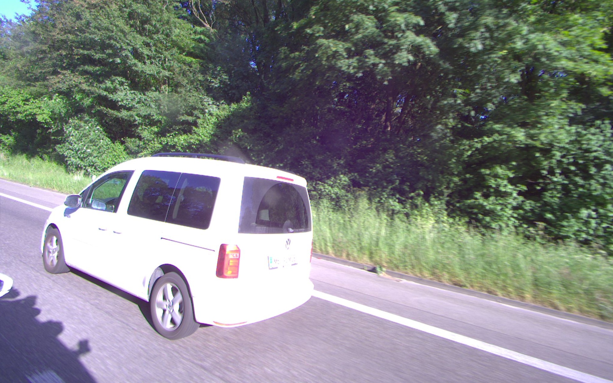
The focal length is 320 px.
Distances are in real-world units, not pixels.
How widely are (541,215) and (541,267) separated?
344 cm

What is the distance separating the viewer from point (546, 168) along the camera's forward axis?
917 cm

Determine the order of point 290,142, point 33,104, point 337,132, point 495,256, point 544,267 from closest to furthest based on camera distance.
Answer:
1. point 544,267
2. point 495,256
3. point 337,132
4. point 290,142
5. point 33,104

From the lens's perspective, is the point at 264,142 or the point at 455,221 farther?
the point at 264,142

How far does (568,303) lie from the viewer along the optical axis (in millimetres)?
6040

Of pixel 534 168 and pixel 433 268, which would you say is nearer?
pixel 433 268

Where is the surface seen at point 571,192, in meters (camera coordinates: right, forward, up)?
(7.89, 9.44, 0.23)

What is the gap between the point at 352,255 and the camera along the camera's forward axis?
8355mm

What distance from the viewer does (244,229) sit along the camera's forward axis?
8.94 ft

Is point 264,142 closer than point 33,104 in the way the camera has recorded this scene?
Yes

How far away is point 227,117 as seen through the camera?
54.9 feet

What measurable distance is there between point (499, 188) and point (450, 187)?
60.5 inches

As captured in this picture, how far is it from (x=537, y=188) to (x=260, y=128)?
1136 cm

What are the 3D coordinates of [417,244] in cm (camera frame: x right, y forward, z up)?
(281, 805, -109)

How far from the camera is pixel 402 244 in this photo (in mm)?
8236

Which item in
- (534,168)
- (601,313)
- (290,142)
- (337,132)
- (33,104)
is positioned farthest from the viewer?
(33,104)

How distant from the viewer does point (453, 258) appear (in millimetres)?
7337

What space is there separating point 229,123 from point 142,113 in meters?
7.96

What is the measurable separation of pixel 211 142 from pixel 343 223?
8.75m

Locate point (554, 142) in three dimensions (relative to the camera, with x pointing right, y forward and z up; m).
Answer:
(6.52, 8.35, 1.46)

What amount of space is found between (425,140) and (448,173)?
1.36 meters

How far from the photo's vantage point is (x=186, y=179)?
3271 mm

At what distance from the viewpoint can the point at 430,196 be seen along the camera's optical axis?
12100mm
